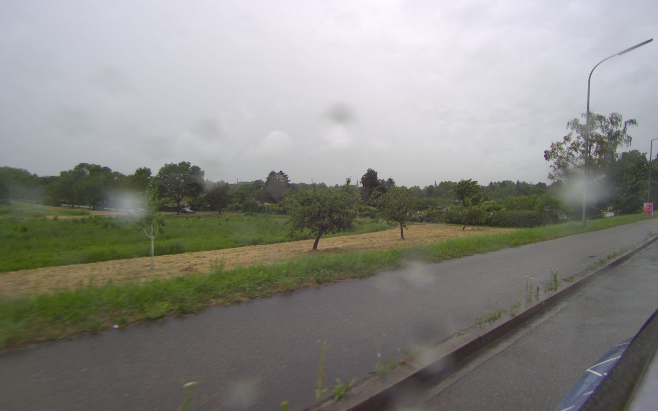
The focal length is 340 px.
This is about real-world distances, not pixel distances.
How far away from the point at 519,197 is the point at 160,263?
155 feet

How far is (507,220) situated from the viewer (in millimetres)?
43843

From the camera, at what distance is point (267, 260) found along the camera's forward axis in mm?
18993

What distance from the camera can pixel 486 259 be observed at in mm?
7780

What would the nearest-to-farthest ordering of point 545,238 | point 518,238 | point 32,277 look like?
point 518,238 → point 545,238 → point 32,277

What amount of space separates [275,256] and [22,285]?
11204 millimetres

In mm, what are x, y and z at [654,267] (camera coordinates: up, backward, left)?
(-1507, -8062, -7805)

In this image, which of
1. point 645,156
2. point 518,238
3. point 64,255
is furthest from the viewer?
point 645,156

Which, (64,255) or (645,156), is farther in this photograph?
(645,156)

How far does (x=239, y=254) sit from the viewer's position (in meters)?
23.8

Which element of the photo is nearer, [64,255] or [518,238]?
[518,238]

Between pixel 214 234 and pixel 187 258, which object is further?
pixel 214 234

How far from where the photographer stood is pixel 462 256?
795 centimetres

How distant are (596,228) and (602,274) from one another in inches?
487

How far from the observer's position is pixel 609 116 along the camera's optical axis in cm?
4485

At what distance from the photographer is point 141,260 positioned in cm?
2216

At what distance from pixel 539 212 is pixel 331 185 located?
107 feet

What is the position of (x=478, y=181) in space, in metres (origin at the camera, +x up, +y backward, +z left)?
(2.82, -50.17, -22.65)

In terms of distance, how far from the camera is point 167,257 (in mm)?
23137

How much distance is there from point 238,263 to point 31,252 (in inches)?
729

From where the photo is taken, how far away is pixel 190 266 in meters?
17.9

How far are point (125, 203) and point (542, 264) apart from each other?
1626cm

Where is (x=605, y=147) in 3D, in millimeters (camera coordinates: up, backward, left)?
(7125, -46648, -38457)
